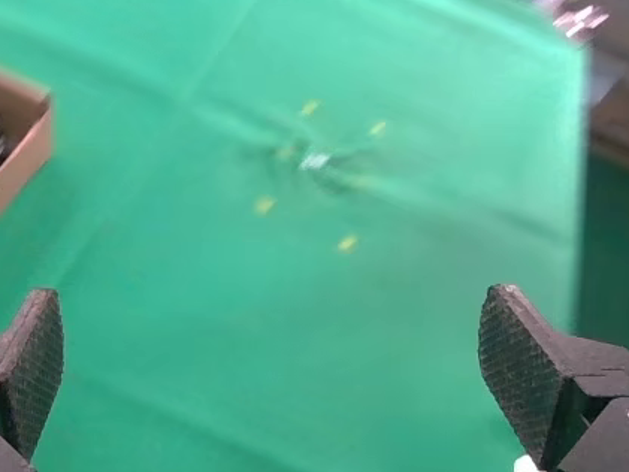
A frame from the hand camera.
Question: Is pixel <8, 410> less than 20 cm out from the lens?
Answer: yes

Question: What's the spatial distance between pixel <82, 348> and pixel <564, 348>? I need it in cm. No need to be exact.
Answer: around 27 cm

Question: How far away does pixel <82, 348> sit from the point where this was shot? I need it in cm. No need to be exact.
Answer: around 33 cm

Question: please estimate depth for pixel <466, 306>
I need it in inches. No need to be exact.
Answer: around 17 in

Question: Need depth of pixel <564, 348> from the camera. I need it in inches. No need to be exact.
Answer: around 5 in

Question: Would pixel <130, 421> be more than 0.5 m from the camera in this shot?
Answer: no

